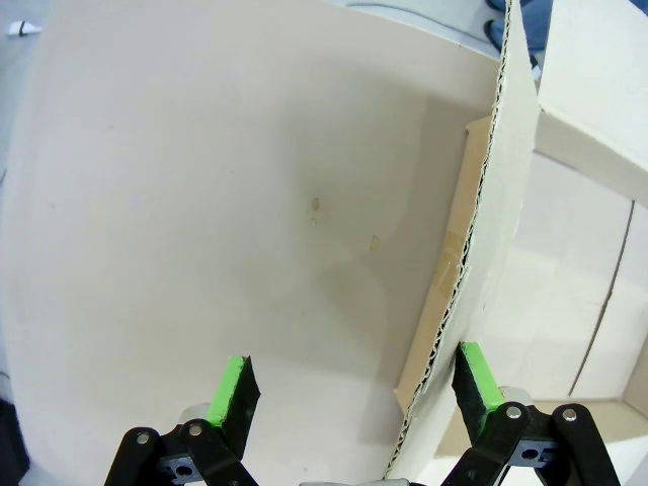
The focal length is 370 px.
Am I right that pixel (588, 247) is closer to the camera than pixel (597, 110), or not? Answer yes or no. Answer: no
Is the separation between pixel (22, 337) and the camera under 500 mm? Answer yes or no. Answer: yes
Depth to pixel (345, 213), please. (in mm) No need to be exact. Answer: about 295 mm
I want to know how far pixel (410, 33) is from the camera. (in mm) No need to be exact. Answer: about 271 mm
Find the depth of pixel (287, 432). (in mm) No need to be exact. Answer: about 332 mm
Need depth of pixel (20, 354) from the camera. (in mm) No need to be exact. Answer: about 303 mm
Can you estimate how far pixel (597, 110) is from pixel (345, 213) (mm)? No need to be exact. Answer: about 213 mm
